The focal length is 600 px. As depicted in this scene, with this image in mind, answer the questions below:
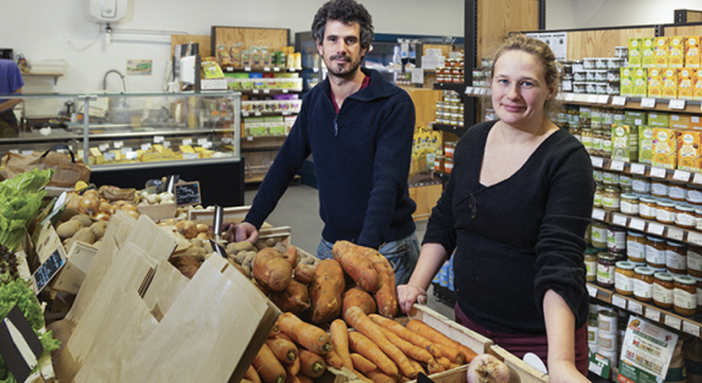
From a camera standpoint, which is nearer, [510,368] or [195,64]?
[510,368]

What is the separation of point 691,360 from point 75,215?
309 centimetres

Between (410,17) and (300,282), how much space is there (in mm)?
10281

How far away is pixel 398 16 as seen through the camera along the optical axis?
439 inches

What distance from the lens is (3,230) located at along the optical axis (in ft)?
6.70

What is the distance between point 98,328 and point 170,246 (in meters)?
0.23

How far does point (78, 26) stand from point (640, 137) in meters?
7.75

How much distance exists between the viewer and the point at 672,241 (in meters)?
3.18

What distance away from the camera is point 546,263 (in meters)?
1.43

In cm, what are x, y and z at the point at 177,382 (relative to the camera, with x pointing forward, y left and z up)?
(94, 27, -30)

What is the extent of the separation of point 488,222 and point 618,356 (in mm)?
2313

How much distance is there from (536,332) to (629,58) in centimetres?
221

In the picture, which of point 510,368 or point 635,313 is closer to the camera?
point 510,368

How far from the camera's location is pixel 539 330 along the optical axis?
5.36 ft

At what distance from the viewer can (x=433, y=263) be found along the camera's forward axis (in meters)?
1.83

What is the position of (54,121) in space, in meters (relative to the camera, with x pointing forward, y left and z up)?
(4.89, 2.40, 0.56)

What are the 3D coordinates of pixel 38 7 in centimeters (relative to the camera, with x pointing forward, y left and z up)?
(813, 419, 246)

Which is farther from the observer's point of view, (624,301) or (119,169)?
(119,169)

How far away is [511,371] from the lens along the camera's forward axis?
135 centimetres

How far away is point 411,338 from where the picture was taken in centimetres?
152

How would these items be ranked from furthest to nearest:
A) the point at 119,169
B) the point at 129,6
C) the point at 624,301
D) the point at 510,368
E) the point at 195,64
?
1. the point at 129,6
2. the point at 195,64
3. the point at 119,169
4. the point at 624,301
5. the point at 510,368

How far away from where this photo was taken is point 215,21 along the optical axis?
936 cm

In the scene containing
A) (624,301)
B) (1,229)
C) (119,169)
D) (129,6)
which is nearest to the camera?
(1,229)
